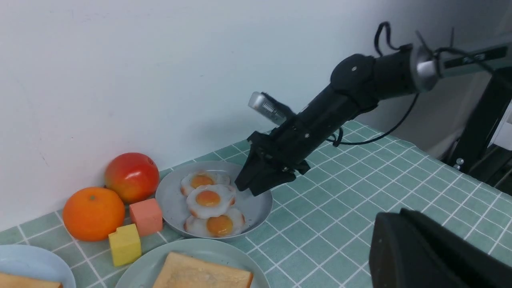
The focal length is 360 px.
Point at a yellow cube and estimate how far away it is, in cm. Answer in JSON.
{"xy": [123, 239], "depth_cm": 46.8}
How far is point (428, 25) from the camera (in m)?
1.200
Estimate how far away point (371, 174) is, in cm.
75.3
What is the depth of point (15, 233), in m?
0.496
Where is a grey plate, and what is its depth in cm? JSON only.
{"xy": [209, 250], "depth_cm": 50.9}
